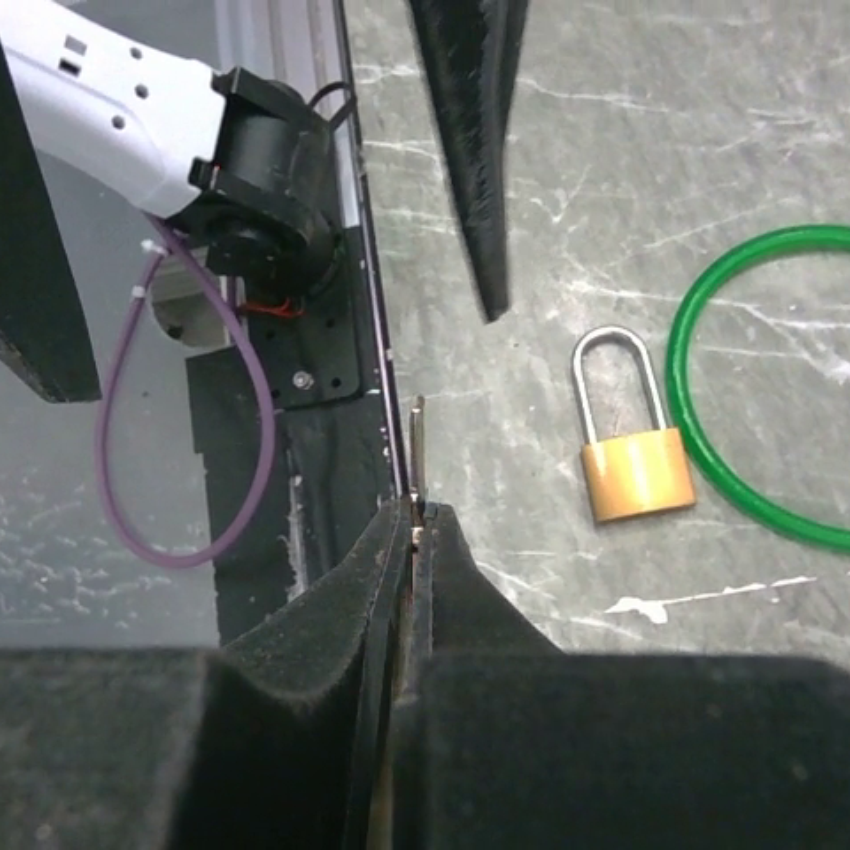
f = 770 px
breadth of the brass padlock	4.7 cm
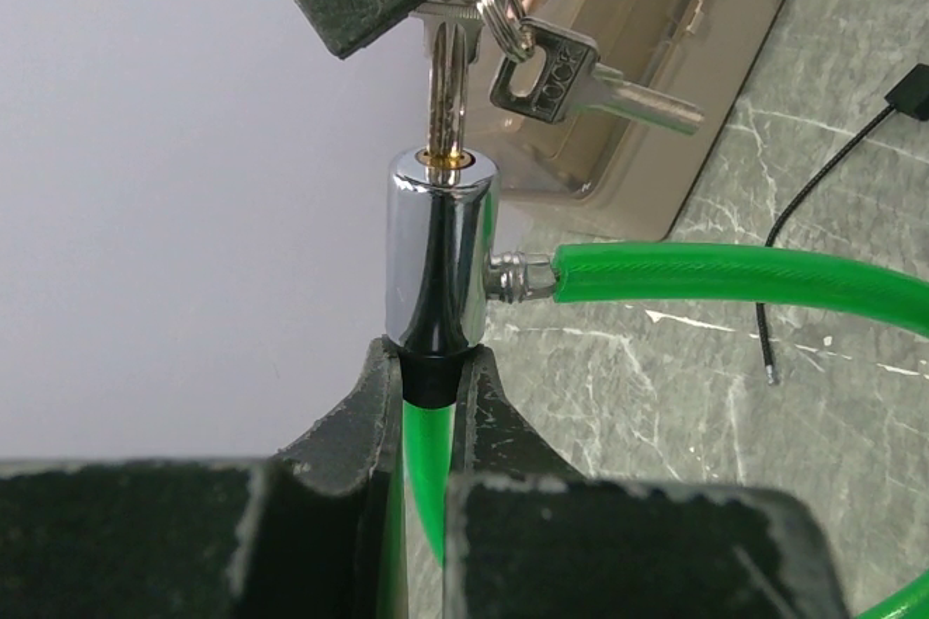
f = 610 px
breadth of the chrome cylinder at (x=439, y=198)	2.0 cm
